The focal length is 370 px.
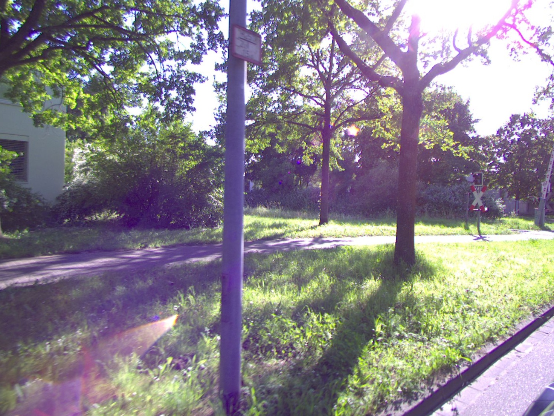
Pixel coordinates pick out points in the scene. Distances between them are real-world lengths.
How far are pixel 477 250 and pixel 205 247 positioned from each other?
23.3 feet

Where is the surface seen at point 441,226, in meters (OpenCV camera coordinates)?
(7.63, 0.83, 17.86)

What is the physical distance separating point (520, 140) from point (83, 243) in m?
52.7

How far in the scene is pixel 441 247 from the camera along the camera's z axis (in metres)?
10.2

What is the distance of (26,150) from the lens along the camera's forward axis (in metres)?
16.1

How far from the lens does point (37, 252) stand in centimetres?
764

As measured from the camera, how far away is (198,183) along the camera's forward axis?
639 inches

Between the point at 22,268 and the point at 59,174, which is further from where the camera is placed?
the point at 59,174

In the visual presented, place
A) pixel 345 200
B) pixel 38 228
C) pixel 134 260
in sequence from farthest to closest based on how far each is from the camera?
pixel 345 200 → pixel 38 228 → pixel 134 260

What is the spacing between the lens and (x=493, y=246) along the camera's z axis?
10478 millimetres

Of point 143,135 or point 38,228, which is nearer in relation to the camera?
point 38,228

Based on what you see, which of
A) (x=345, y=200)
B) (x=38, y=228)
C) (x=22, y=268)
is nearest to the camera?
(x=22, y=268)

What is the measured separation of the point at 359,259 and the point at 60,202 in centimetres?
1453

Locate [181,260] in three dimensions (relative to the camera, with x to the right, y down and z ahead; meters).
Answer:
(-1.96, 1.04, 7.57)

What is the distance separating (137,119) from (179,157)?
2542 millimetres

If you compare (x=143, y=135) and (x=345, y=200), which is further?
(x=345, y=200)

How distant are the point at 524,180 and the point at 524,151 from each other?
140 inches

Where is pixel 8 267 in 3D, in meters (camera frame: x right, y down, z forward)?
(-4.79, 1.02, 6.43)

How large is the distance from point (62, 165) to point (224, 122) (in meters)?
7.86

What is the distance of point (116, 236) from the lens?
1082cm

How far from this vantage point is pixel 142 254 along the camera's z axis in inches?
324

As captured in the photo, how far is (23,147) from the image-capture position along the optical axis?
52.5 feet

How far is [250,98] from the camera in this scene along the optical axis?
250 cm
